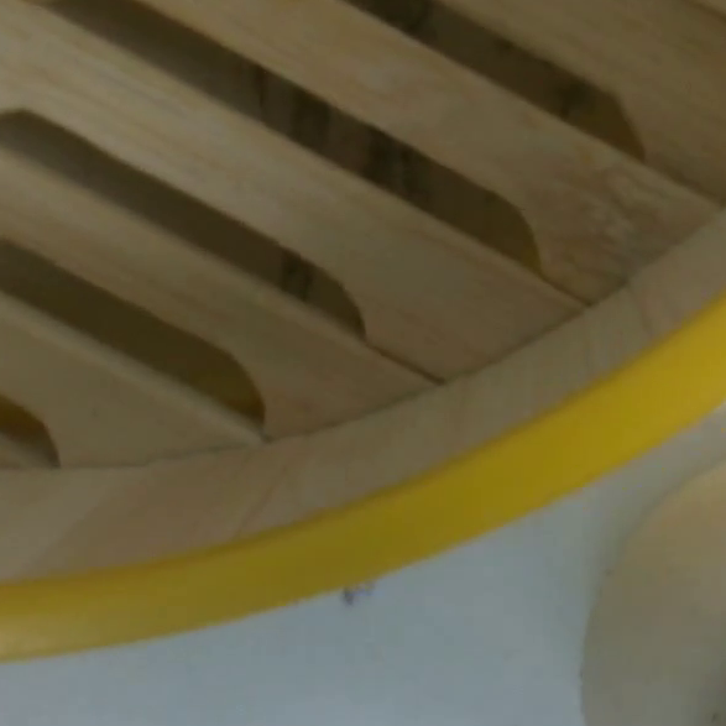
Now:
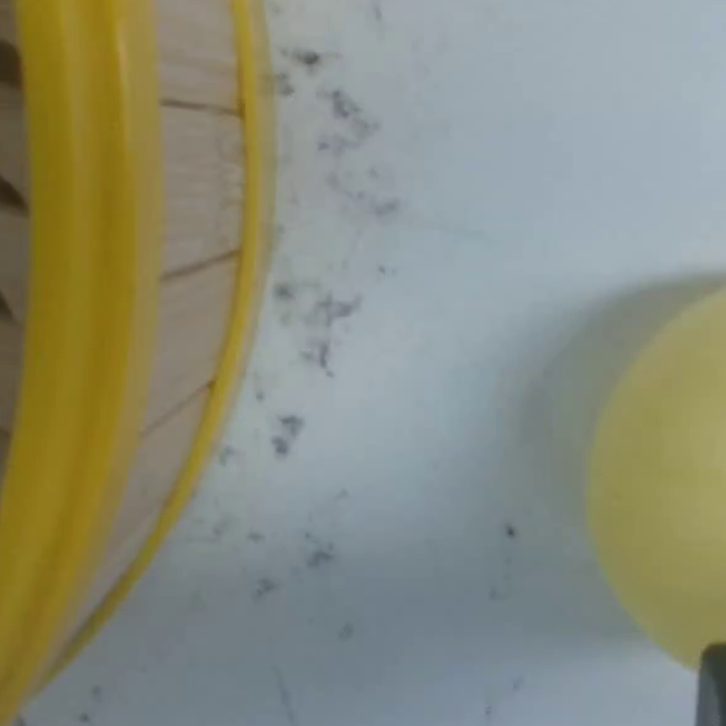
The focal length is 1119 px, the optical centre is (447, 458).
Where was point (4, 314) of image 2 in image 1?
out of view
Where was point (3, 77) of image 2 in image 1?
out of view
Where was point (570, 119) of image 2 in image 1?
out of view
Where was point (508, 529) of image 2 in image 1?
out of view
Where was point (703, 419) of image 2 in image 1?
out of view
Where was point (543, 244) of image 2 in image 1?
out of view
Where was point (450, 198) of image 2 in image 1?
out of view
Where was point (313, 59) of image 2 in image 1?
out of view
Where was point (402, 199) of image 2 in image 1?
out of view
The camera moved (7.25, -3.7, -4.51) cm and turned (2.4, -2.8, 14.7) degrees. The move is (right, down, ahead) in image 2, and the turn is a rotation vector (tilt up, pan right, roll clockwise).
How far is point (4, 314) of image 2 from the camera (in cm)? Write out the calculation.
In image 1: out of view, so can't triangulate
Depth by eye ≈ 13.9 cm
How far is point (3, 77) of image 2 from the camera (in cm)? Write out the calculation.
In image 1: out of view, so can't triangulate
Depth by eye ≈ 13.2 cm
